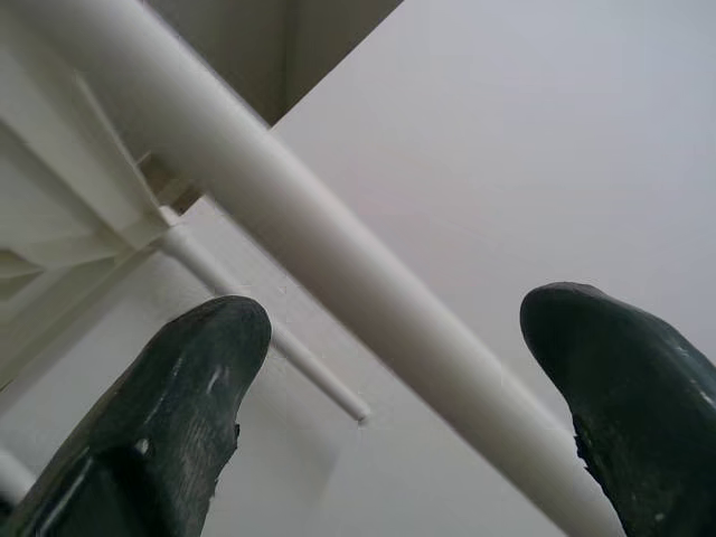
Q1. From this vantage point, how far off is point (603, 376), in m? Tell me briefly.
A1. Looks like 0.076 m.

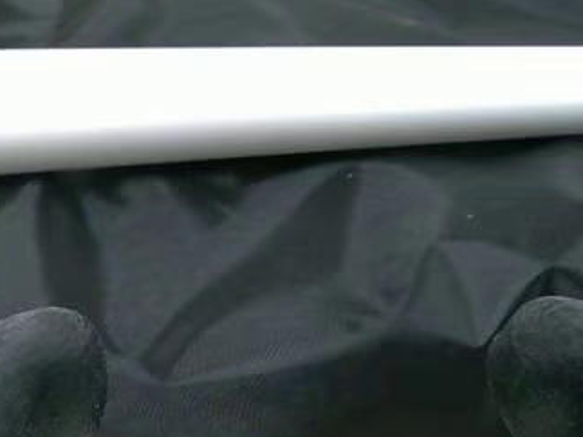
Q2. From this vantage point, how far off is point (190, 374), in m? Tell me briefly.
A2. Looks like 0.179 m.

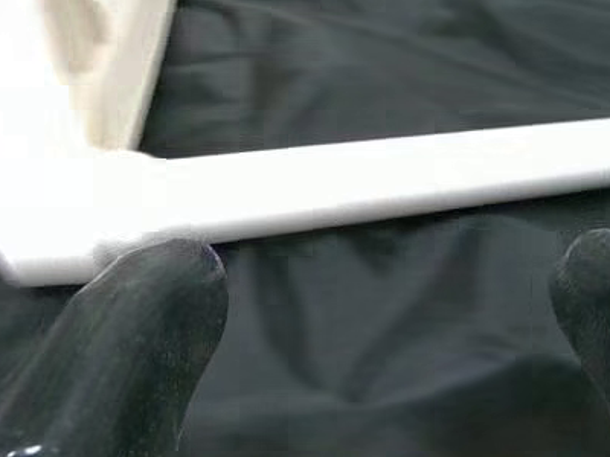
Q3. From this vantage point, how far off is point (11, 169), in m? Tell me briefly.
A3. Looks like 0.221 m.

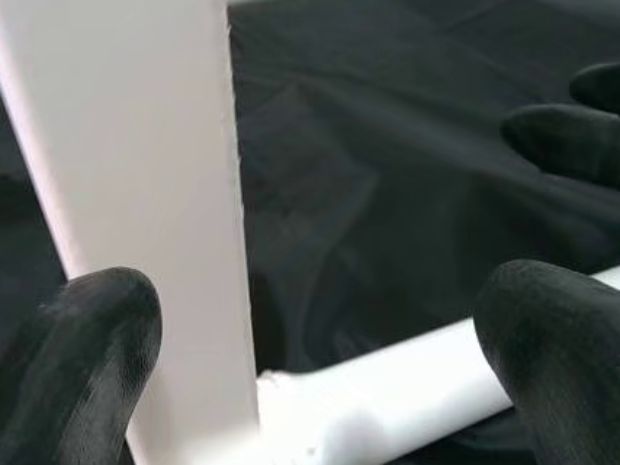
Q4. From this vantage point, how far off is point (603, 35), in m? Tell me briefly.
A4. Looks like 0.461 m.

